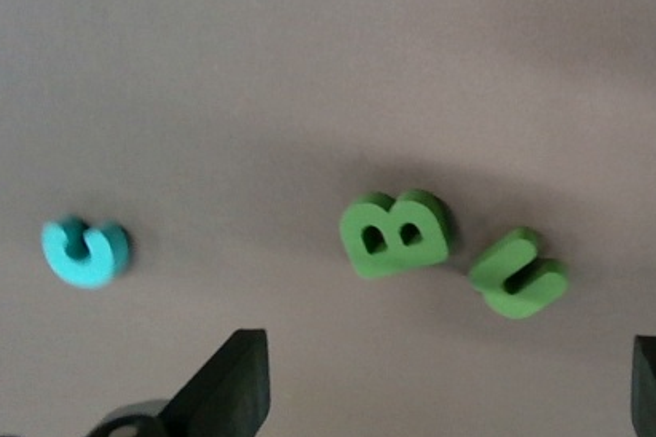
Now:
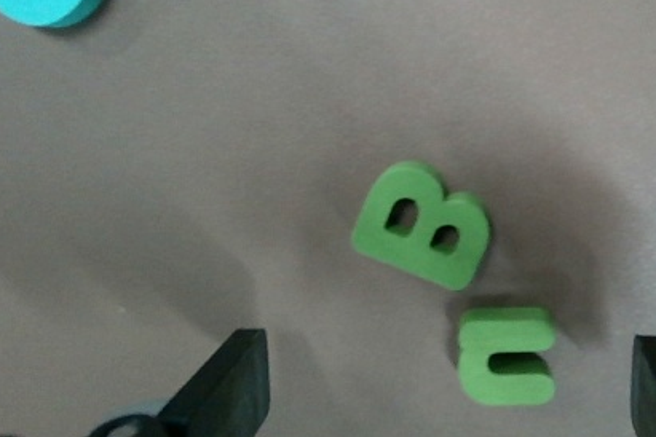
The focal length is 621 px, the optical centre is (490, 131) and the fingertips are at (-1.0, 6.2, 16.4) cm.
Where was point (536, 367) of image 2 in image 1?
[542, 271]
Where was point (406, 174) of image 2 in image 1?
[354, 212]
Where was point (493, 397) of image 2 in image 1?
[524, 308]
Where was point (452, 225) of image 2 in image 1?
[407, 223]
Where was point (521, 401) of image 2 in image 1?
[545, 300]
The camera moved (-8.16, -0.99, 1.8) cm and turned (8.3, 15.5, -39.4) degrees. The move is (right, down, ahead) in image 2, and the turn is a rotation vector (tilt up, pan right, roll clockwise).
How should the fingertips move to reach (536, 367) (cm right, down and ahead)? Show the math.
Same point in image 1: (542, 271)
Lens distortion: small
With the camera's turn undone = (542, 271) rotated by (-8.3, -15.5, 39.4) degrees = (242, 312)
Disparity in x = 242 - 536 = -294 px
Pixels from centre = 242 - 490 = -248 px
Depth = (focal length * move right - pixels from centre * move ahead) / disparity = (621 * (-8.16) - (-248) * 1.8) / (-294) = (-5067.36 - (-446.4)) / (-294) = -4620.96 / (-294) = 15.7 cm
Right of the camera = (x - centre x) * depth / focal length = (536 - 490) * 15.7 / 621 = 1.2 cm
Down from the camera = (y - centre y) * depth / focal length = (367 - 131) * 15.7 / 621 = 6.0 cm
From the fingertips = (right, down, depth) - fingertips = (1.2, 6.0, 15.7) - (-1.0, 6.2, 16.4) = (2.2, -0.2, -0.7) cm
Between the fingers? maybe
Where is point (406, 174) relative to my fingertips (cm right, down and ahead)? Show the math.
Same point in image 1: (354, 212)
Lens distortion: small
With the camera's turn undone = (354, 212) rotated by (-8.3, -15.5, 39.4) degrees = (114, 132)
Disparity in x = 114 - 406 = -292 px
Pixels from centre = 114 - 490 = -376 px
Depth = (focal length * move right - pixels from centre * move ahead) / disparity = (621 * (-8.16) - (-376) * 1.8) / (-292) = (-5067.36 - (-676.8)) / (-292) = -4390.56 / (-292) = 15.0 cm
Right of the camera = (x - centre x) * depth / focal length = (406 - 490) * 15.0 / 621 = -2.0 cm
Down from the camera = (y - centre y) * depth / focal length = (174 - 131) * 15.0 / 621 = 1.0 cm
From the fingertips = (right, down, depth) - fingertips = (-2.0, 1.0, 15.0) - (-1.0, 6.2, 16.4) = (-1.0, -5.2, -1.4) cm
Between the fingers? no
